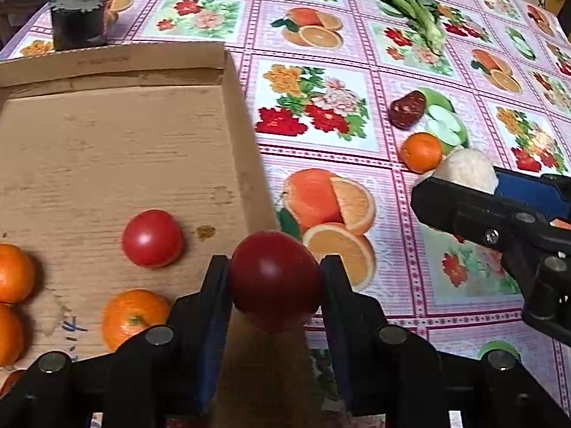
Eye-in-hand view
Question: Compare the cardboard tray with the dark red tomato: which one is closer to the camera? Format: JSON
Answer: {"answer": "dark red tomato"}

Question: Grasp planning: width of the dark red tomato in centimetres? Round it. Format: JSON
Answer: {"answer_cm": 3}

